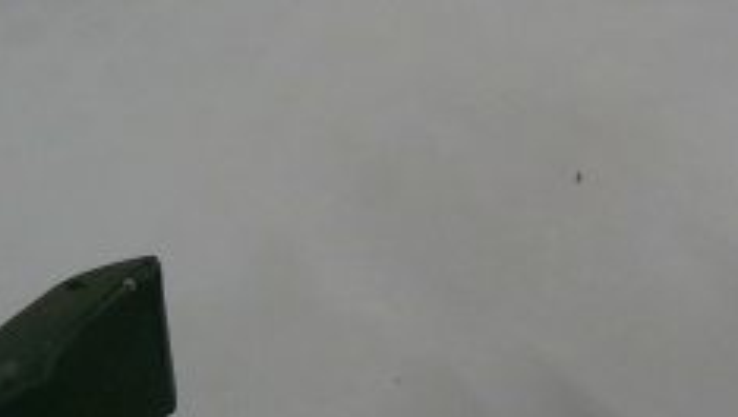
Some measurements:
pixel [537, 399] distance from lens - 13.2 centimeters
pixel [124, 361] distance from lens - 7.8 centimeters
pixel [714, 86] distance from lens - 17.4 centimeters
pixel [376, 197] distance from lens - 16.2 centimeters
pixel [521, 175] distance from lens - 16.2 centimeters
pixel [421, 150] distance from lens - 16.8 centimeters
